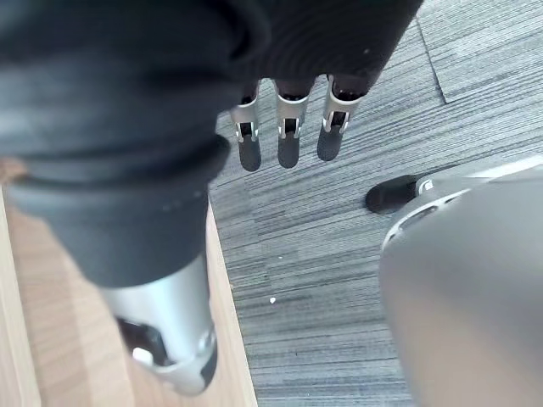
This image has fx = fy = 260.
distance point (441, 70) and point (465, 382)
[inches] Format: JSON
Answer: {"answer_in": 23.6}
Under 3 inches from the camera, point (435, 318)? Format: JSON
Answer: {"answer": false}
what's the real distance point (435, 318) to point (438, 127)
[inches] Format: JSON
Answer: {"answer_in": 20.1}
